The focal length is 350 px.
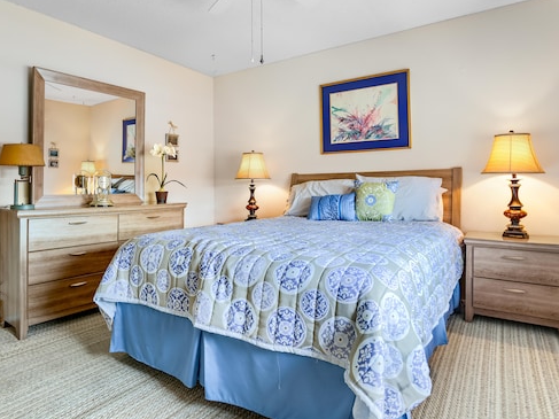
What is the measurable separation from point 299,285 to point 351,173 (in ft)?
8.46

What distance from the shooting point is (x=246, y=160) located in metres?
4.09

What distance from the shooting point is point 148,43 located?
3.53 m

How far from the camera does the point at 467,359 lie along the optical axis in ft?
7.41

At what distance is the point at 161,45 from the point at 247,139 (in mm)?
1493

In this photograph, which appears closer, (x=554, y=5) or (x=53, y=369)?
(x=53, y=369)

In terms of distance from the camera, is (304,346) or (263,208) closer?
(304,346)

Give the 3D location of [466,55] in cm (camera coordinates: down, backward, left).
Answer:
(-136, -327, -164)

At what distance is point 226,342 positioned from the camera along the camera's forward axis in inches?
63.7

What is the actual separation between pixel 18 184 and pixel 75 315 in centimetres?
118

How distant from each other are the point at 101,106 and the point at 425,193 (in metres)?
3.10

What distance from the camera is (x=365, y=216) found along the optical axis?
312 cm

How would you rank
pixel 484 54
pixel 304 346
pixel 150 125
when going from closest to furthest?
1. pixel 304 346
2. pixel 484 54
3. pixel 150 125

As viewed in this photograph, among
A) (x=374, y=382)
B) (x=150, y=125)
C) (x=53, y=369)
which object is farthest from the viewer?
(x=150, y=125)

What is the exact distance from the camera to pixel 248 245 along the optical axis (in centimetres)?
176

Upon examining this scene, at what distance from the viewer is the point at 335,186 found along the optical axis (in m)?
3.58

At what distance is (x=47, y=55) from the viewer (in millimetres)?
2871

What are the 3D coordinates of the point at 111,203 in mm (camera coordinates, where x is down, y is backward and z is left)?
(-54, -3196, 1587)

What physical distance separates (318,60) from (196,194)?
7.20 feet

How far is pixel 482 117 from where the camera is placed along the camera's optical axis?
127 inches

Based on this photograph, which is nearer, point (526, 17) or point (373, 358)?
point (373, 358)

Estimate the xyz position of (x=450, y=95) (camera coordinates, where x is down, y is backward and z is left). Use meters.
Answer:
(-1.04, -3.35, -1.54)

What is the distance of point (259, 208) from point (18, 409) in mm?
3162
